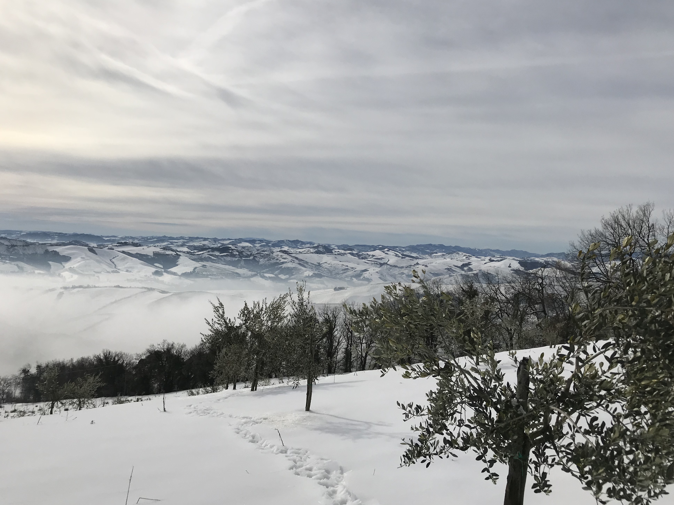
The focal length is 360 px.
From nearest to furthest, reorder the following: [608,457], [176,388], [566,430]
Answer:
[608,457] < [566,430] < [176,388]

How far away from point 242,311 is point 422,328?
26397 mm

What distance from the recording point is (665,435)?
3063 millimetres

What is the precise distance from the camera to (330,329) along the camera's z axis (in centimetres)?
3169

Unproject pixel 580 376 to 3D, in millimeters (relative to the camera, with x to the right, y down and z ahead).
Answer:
(2757, 1406, 3998)

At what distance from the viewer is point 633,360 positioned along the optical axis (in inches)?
139

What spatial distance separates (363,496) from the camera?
7282 millimetres

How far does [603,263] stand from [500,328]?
520 inches

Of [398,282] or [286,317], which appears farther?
[286,317]

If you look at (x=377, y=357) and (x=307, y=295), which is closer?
(x=377, y=357)

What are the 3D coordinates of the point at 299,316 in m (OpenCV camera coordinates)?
(-1.92, 3.33, 18.34)

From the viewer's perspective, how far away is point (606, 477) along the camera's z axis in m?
3.10

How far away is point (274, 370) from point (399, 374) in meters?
11.0

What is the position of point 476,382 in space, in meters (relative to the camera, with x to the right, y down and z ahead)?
(1.73, 1.61, 4.38)

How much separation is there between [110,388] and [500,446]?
81705mm

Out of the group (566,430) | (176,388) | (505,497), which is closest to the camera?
(505,497)

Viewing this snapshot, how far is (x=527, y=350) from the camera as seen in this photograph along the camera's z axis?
859 inches

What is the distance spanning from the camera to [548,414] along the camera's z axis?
3807mm

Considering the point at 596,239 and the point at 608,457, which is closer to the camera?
the point at 608,457

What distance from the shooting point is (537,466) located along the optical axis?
3903 mm

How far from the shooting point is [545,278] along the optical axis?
176 feet

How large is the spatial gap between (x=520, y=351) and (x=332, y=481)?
17.3 metres

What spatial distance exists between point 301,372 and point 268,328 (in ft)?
35.1
